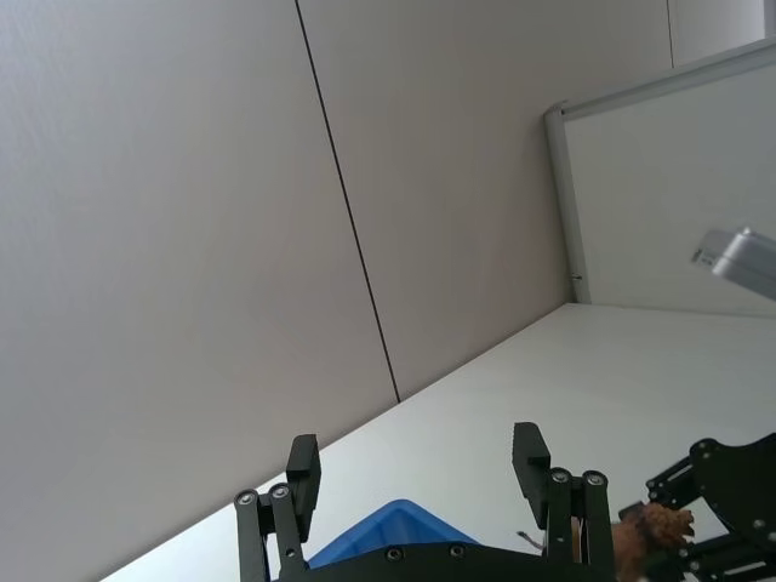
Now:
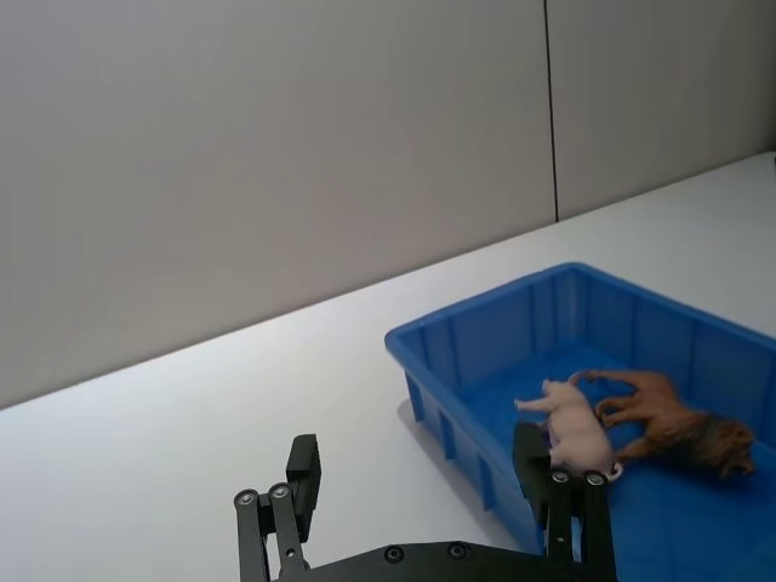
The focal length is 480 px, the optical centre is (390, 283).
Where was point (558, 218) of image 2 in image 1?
[399, 398]
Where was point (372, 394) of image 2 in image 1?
out of view
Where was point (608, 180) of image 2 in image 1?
[437, 353]
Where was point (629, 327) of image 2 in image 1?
out of view
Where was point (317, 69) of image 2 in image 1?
[104, 301]
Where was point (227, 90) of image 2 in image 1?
out of view
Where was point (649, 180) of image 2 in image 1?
[474, 345]
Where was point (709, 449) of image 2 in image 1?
out of view
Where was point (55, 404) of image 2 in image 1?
out of view
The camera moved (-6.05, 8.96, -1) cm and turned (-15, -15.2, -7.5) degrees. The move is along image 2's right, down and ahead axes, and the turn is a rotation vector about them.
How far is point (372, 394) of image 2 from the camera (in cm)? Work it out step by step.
Same point in image 1: out of view, so can't triangulate
Estimated depth ≈ 39.8 cm
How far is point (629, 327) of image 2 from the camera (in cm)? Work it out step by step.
Same point in image 1: out of view, so can't triangulate
Estimated depth ≈ 34.1 cm
